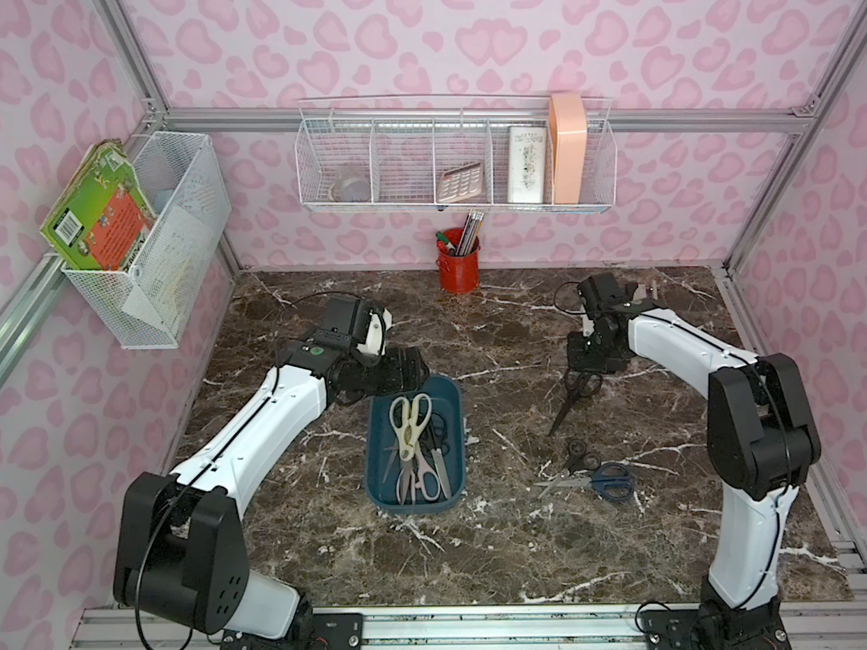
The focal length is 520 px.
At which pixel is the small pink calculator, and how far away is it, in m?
(460, 183), 0.961 m
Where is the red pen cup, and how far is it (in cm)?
(457, 275), 117.4 cm
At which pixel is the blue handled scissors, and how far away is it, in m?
(583, 470), 0.916 m
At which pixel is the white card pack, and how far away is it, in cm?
(526, 146), 93.4 cm
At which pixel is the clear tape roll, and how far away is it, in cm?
(347, 190), 94.5 cm
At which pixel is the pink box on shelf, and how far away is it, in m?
(568, 125), 0.826 m
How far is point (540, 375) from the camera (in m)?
1.04
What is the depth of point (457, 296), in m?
1.19
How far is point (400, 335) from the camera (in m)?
1.11
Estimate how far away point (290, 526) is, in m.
0.86
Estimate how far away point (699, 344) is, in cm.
62.1
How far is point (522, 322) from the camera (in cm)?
113.4
